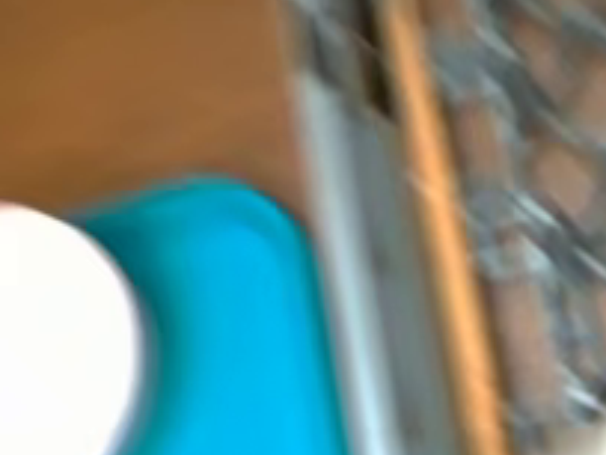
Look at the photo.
[request] Estimate the true distance between the spot at pixel column 90, row 260 and the spot at pixel column 592, row 266.
A: 18.8 centimeters
B: 27.4 centimeters
[reply] A
[request] Estimate the true distance between the spot at pixel column 378, row 96 and the spot at pixel column 167, row 114.
A: 13.0 centimeters
B: 35.1 centimeters
C: 21.3 centimeters
[reply] A
[request] Estimate the true distance between the spot at pixel column 568, row 212 and the spot at pixel column 571, row 57.
A: 6.0 centimeters
B: 4.1 centimeters
C: 2.8 centimeters
[reply] A
[request] What depth would a depth sensor at the camera report for the spot at pixel column 90, row 260?
A: 82.7 centimeters
B: 8.0 centimeters
C: 38.0 centimeters
D: 17.5 centimeters
[reply] C
[request] Looking at this photo, what's the depth of the spot at pixel column 571, row 57?
A: 66.0 centimeters
B: 35.8 centimeters
[reply] B
[request] Work out how far the spot at pixel column 378, row 96 is from the camera's viewpoint.
A: 59.8 centimeters
B: 33.8 centimeters
C: 105.8 centimeters
D: 187.1 centimeters
[reply] B
[request] Estimate the distance from the camera to the spot at pixel column 167, row 114.
A: 43.4 centimeters
B: 74.6 centimeters
C: 128.3 centimeters
D: 220.5 centimeters
[reply] A
